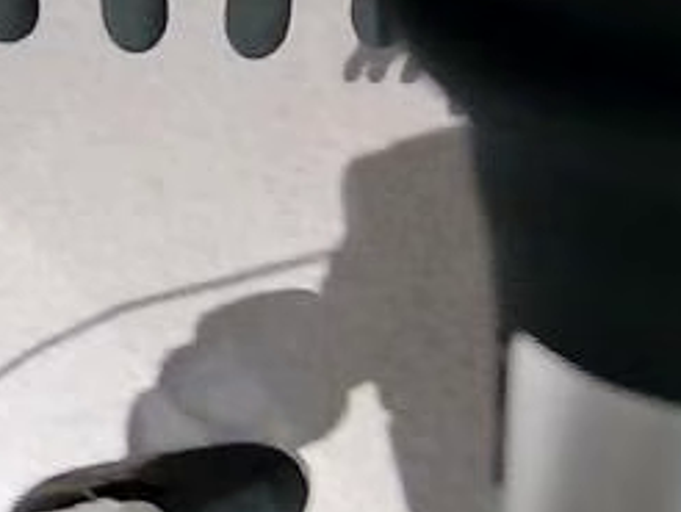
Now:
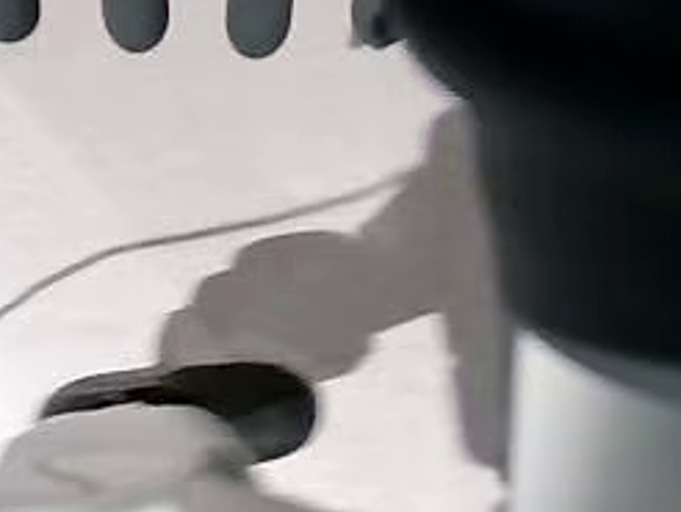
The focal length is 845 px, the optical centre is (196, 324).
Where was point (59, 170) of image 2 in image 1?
[21, 255]
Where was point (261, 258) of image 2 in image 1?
[230, 326]
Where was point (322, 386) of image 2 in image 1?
[308, 459]
